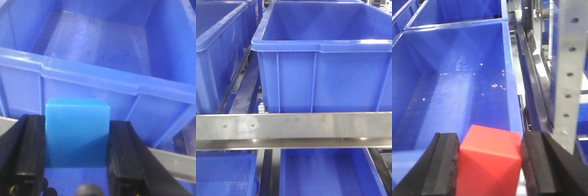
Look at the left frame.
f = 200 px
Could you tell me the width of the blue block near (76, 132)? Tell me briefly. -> Probably around 3.3 cm.
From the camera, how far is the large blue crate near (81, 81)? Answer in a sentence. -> That's 26.2 cm.
